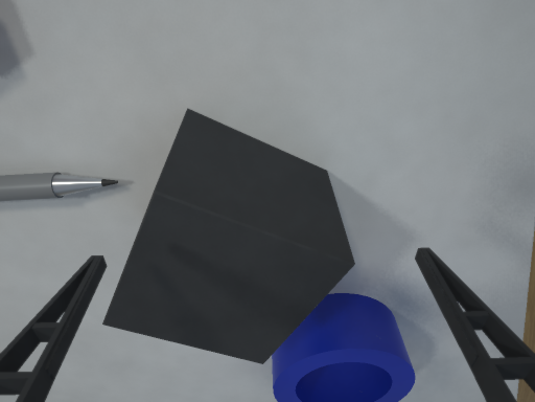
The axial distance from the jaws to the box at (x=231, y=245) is 0.8 in.
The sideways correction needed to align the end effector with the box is 0.5 in left.
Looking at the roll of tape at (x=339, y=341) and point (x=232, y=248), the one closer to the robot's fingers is point (x=232, y=248).
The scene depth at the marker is 8.0 in.
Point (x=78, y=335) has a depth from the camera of 12.3 in.
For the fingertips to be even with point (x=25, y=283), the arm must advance 4.0 in.
